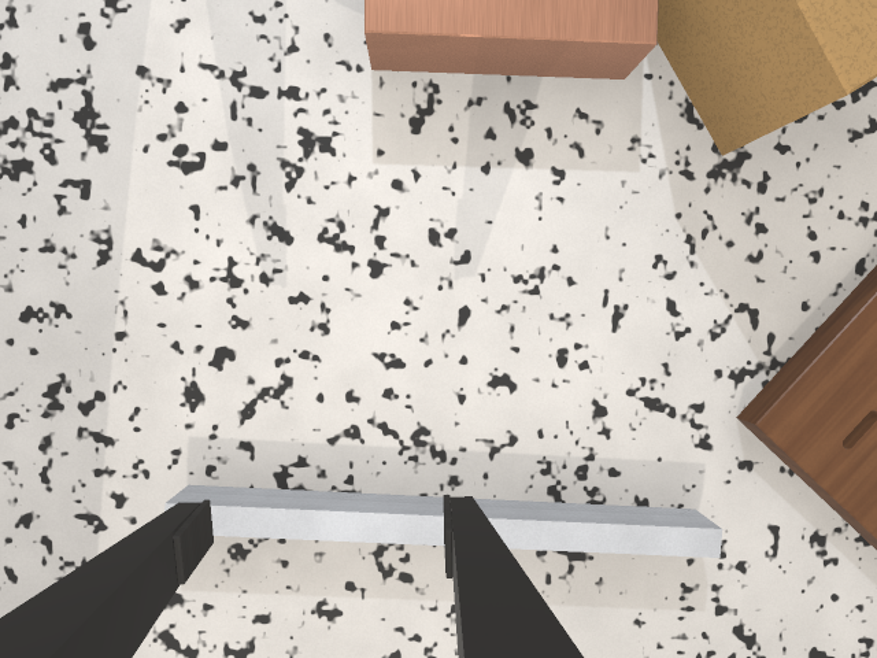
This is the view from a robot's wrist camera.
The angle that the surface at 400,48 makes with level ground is 90 degrees.
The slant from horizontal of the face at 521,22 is 0 degrees.
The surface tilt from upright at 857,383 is 90 degrees.
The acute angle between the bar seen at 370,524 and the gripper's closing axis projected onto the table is 5 degrees.
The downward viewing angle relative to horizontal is 86 degrees.
